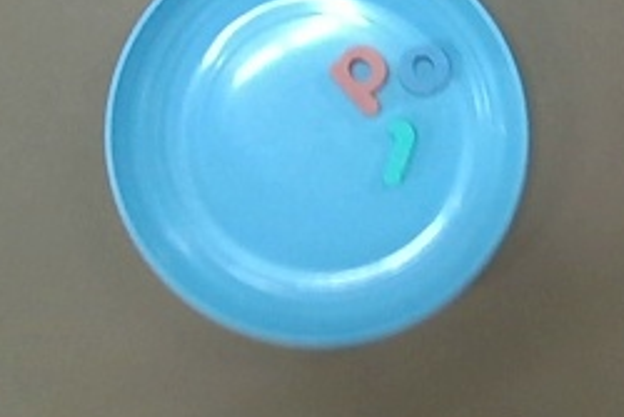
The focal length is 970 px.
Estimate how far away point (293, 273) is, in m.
0.469
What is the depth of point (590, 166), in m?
0.482
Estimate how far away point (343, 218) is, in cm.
47.1
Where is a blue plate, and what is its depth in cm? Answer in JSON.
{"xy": [318, 103], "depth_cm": 47.1}
